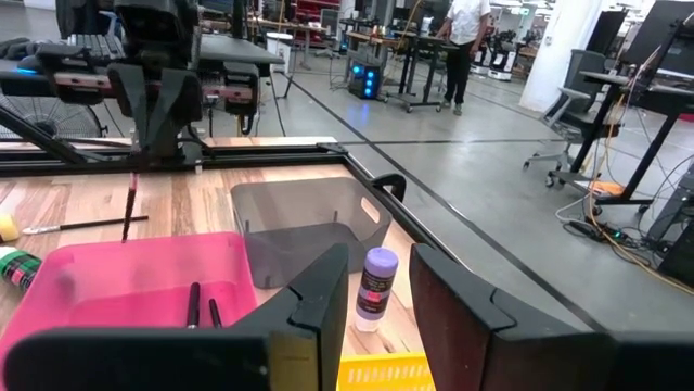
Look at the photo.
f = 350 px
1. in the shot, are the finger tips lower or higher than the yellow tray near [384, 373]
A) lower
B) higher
B) higher
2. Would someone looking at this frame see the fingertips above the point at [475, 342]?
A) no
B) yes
B) yes
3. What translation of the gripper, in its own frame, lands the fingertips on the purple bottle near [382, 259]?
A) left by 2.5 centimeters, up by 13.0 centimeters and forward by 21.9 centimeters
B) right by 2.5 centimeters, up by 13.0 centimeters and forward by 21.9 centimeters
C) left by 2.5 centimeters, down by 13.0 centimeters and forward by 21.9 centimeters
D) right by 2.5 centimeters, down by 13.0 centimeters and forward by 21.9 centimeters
D) right by 2.5 centimeters, down by 13.0 centimeters and forward by 21.9 centimeters
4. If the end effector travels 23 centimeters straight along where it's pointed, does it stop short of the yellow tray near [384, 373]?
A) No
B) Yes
A) No
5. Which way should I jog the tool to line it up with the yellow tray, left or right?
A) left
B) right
B) right
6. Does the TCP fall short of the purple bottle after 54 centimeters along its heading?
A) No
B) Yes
A) No
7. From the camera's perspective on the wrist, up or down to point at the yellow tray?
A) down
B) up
A) down
